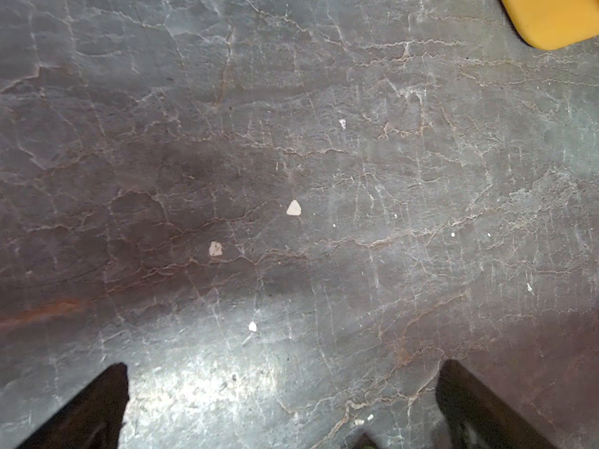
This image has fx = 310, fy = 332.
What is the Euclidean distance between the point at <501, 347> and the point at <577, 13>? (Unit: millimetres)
233 millimetres.
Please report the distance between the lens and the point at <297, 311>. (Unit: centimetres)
18.1 centimetres.
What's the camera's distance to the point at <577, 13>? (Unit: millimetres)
222 millimetres.
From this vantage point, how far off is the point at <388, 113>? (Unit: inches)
8.2 inches.
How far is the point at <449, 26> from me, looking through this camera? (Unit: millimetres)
231 millimetres.
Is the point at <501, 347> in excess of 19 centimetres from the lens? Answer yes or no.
Yes.
